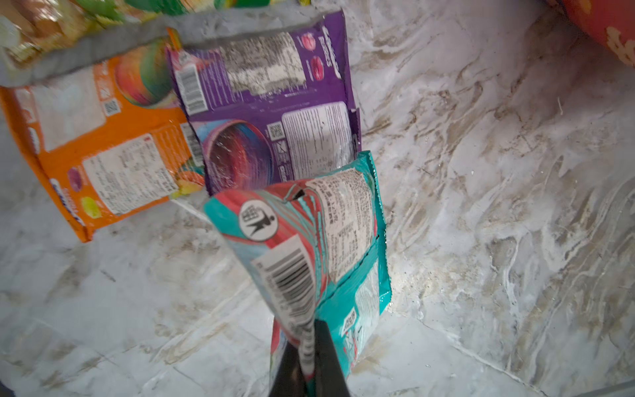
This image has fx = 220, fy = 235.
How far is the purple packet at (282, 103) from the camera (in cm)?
18.2
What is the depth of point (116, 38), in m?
0.206
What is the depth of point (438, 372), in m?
0.246
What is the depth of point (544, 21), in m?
0.224
